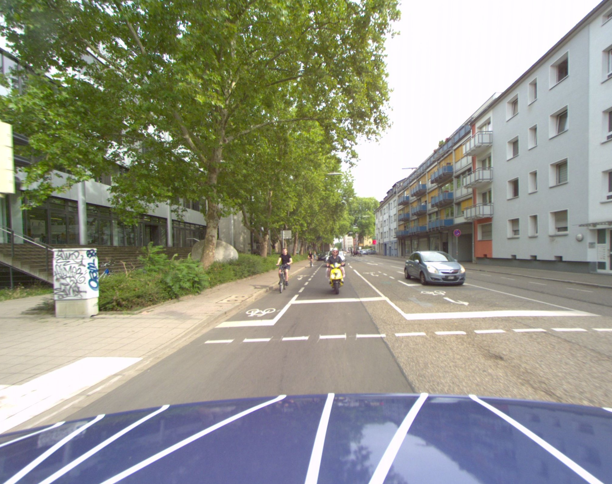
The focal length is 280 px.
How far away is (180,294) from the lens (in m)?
9.12

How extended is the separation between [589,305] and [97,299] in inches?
522

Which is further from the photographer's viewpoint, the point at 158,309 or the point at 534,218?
the point at 534,218

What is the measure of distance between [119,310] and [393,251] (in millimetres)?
53634

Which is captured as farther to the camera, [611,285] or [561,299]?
[611,285]

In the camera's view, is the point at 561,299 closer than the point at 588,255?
Yes

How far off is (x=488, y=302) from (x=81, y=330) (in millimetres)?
10458

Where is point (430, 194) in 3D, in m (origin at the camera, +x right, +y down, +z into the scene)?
(16.27, -6.05, 34.46)

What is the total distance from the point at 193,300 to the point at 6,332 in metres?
4.18

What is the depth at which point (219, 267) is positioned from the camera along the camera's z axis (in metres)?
12.7

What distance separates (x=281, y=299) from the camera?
10.2 m

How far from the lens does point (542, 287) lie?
34.1 feet

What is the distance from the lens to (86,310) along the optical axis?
6811 millimetres

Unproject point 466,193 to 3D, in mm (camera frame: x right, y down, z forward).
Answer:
(15410, -4624, 25112)

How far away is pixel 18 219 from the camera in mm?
18028

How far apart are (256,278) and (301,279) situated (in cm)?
283

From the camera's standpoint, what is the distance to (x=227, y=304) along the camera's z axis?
9.06m

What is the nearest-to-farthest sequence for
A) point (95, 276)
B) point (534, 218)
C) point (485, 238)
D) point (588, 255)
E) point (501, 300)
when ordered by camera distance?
point (95, 276), point (501, 300), point (588, 255), point (534, 218), point (485, 238)

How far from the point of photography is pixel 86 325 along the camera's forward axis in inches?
266

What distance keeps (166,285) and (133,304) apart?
1.10 meters

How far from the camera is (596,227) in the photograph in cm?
1127

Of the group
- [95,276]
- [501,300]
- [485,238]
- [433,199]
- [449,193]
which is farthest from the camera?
[433,199]

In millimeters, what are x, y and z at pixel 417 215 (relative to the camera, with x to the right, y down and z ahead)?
(16275, -3837, 38475)
